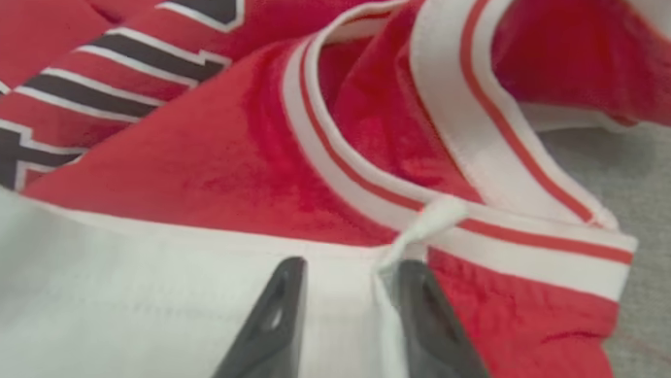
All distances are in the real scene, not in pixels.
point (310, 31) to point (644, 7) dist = 8.6cm
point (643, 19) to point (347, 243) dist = 9.4cm
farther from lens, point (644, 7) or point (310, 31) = point (310, 31)
